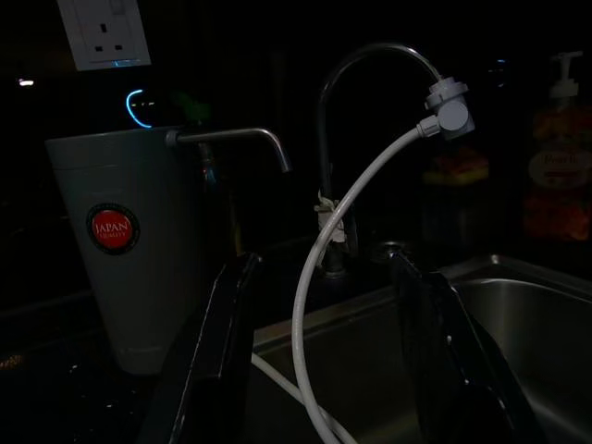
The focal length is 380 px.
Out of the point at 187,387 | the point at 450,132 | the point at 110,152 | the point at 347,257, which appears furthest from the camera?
the point at 347,257

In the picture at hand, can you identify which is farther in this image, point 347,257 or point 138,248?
point 347,257

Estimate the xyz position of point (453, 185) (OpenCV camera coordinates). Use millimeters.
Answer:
(236, -49, 564)

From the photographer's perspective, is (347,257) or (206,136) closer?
(206,136)

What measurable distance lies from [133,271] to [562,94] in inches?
23.67

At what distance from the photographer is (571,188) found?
1.752ft

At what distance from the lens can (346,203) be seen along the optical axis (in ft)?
1.295

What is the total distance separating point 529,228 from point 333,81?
39.0 cm

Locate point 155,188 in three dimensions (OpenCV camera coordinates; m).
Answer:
(-0.126, -0.026, 0.331)

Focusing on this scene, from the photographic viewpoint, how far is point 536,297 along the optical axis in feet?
1.672

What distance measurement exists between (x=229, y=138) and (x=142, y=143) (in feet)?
0.246

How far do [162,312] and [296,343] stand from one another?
13.2 centimetres

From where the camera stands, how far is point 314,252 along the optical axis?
38.3 centimetres

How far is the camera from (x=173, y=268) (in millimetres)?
354

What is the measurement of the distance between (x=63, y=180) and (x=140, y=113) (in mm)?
163

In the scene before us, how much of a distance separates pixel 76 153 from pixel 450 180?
0.490 metres

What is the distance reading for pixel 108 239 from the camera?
32.7 centimetres

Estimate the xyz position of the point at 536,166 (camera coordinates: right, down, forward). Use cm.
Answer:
(35.7, -7.6, 55.2)

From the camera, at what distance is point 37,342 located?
0.445 meters

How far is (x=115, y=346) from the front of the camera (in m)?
0.374

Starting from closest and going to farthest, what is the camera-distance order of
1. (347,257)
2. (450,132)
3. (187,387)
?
1. (187,387)
2. (450,132)
3. (347,257)

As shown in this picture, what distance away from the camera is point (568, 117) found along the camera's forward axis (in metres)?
0.516
